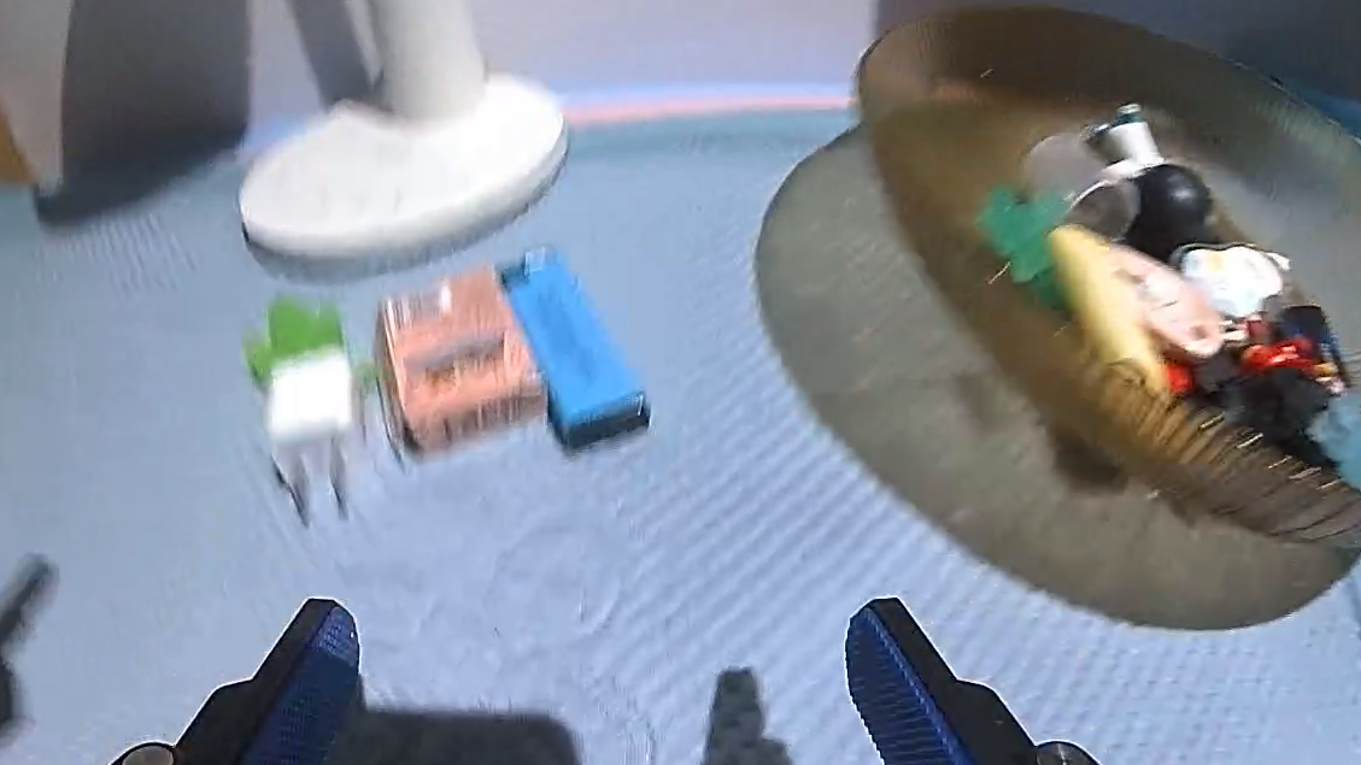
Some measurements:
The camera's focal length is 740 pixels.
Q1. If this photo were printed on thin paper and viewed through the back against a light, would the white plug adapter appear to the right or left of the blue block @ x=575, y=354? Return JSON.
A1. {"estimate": "right"}

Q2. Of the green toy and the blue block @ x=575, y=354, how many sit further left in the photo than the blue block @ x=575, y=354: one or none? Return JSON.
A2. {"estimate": "one"}

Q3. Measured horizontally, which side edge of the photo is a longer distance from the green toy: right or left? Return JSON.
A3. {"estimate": "right"}

